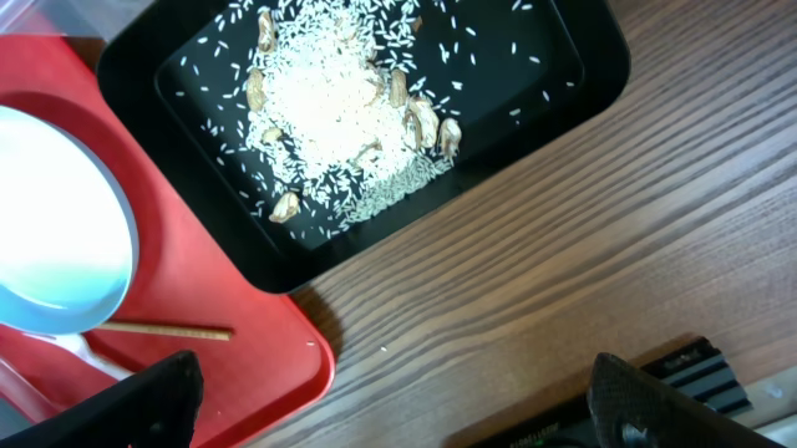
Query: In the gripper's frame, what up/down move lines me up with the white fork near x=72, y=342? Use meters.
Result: In gripper coordinates, the vertical correction needed to align with the white fork near x=72, y=342 is 0.171 m down.
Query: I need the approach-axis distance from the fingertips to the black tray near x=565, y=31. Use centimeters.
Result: Roughly 20.1 cm.
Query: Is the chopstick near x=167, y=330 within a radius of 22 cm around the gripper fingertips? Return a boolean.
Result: false
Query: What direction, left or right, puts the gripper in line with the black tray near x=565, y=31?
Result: Right for the black tray near x=565, y=31.
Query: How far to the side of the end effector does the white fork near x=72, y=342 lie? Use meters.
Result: That's 0.284 m to the left.
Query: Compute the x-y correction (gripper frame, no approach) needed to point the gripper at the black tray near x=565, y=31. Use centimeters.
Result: Move 10.4 cm to the right and 7.6 cm up.
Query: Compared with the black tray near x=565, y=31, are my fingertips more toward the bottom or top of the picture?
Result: The fingertips are nearer the bottom of the picture than the black tray near x=565, y=31.
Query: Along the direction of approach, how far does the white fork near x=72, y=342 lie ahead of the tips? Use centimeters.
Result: Roughly 20.2 cm.
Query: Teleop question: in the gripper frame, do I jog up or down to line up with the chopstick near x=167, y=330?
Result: In the gripper frame, pointing straight at the chopstick near x=167, y=330 requires the gripper to move down.
